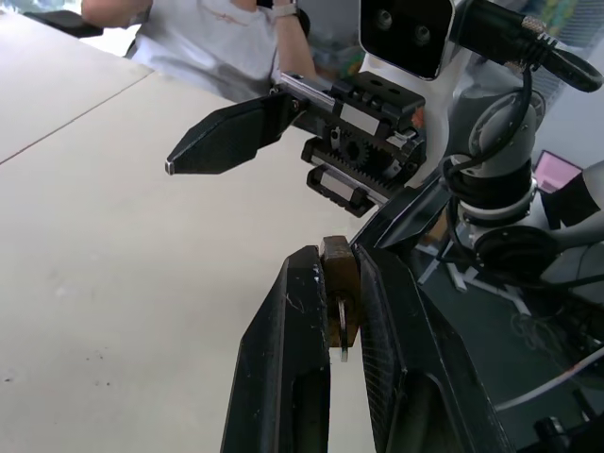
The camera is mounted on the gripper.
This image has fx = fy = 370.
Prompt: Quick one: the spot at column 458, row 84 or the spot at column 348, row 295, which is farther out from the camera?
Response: spot at column 458, row 84

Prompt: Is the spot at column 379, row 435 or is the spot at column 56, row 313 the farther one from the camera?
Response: spot at column 56, row 313

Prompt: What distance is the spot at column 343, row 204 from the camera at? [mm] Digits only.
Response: 183

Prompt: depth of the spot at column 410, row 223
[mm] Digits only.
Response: 155

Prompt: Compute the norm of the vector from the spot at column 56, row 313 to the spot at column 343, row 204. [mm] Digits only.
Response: 175

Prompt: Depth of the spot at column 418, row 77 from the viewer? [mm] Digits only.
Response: 153

